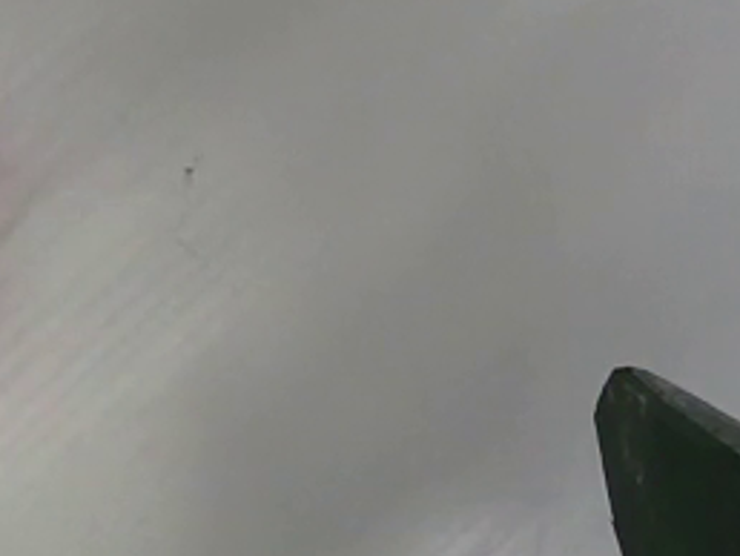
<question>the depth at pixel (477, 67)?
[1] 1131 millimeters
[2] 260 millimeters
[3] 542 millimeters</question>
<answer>2</answer>
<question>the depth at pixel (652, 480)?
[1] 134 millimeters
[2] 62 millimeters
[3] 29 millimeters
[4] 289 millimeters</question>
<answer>1</answer>
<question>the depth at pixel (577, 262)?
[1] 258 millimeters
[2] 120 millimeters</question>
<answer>1</answer>
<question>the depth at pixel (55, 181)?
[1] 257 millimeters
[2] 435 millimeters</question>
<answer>1</answer>
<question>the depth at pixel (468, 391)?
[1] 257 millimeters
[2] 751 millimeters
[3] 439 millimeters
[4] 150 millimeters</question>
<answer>1</answer>
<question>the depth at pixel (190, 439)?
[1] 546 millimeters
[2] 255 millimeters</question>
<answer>2</answer>
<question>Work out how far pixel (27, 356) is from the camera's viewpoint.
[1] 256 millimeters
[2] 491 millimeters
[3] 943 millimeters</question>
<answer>1</answer>
